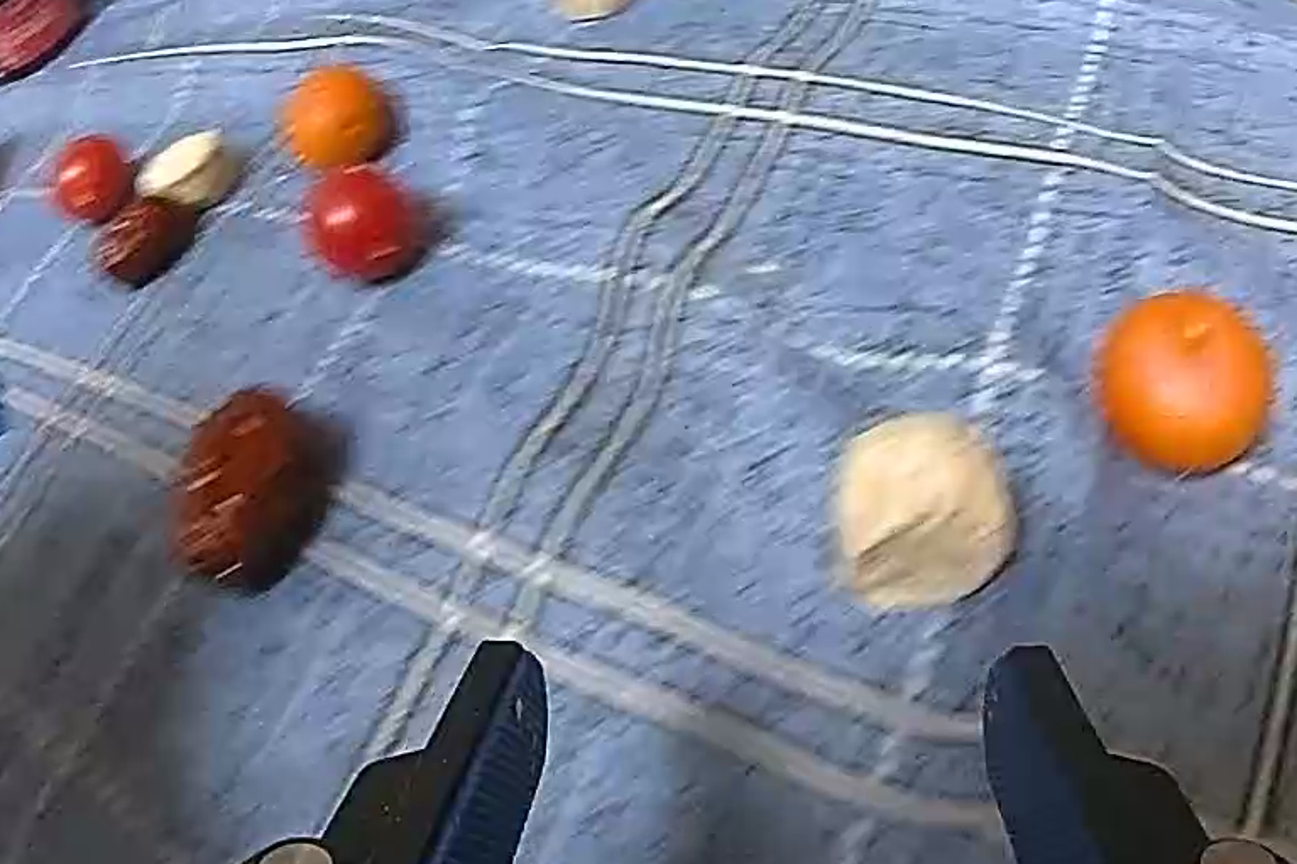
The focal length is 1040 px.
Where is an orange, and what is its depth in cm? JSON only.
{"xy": [1182, 377], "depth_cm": 17.1}
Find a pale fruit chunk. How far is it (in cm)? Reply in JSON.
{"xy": [924, 508], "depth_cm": 16.0}
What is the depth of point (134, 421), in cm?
23.6
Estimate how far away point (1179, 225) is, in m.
0.220
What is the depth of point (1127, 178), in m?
0.232
